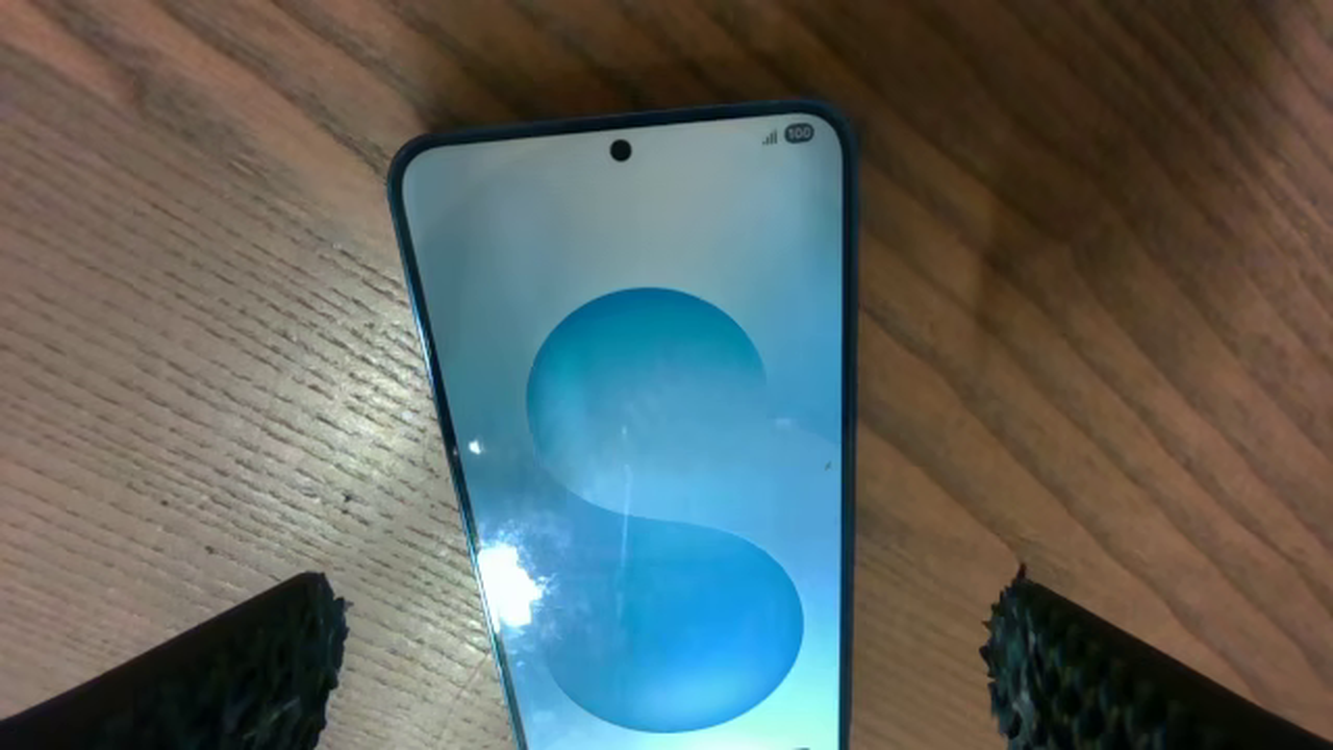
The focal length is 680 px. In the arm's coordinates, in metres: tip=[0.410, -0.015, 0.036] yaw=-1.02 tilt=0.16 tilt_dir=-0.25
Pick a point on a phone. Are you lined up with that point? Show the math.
Phone: pixel (636, 396)
Where the gripper would land: (643, 484)
Offset right in the image ≈ -0.002 m
Offset up in the image ≈ 0.019 m
Image right, in the arm's axes = (cos(yaw), sin(yaw)) = (cos(-1.02), sin(-1.02)) = (0.523, -0.852)
Image up, in the arm's axes = (-sin(yaw), cos(yaw)) = (0.852, 0.523)
Move = offset right × image right + offset up × image up = -0.002 × (0.523, -0.852) + 0.019 × (0.852, 0.523) = (0.015, 0.012) m
Target = tip + move = (0.410, -0.015) + (0.015, 0.012) = (0.425, -0.003) m
Distance to move = √(0.015² + 0.012²) = 0.019 m
Lined up (within 0.02 m)? 0.019 < 0.02, so yes
